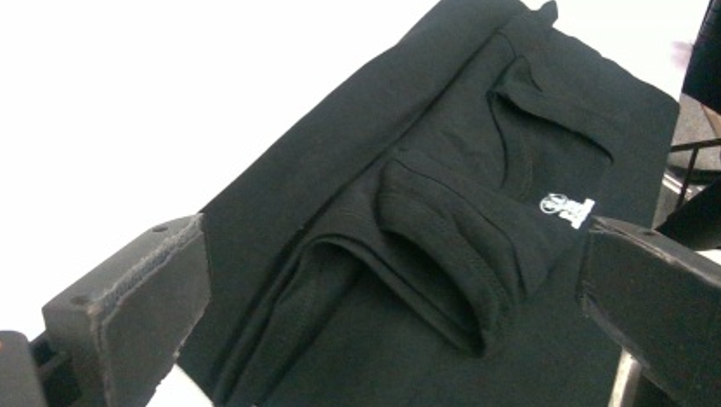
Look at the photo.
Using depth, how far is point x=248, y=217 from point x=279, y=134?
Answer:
2.3 inches
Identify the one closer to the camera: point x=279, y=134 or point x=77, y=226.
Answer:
point x=77, y=226
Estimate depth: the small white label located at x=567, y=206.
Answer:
8.2 inches
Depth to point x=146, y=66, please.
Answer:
8.8 inches
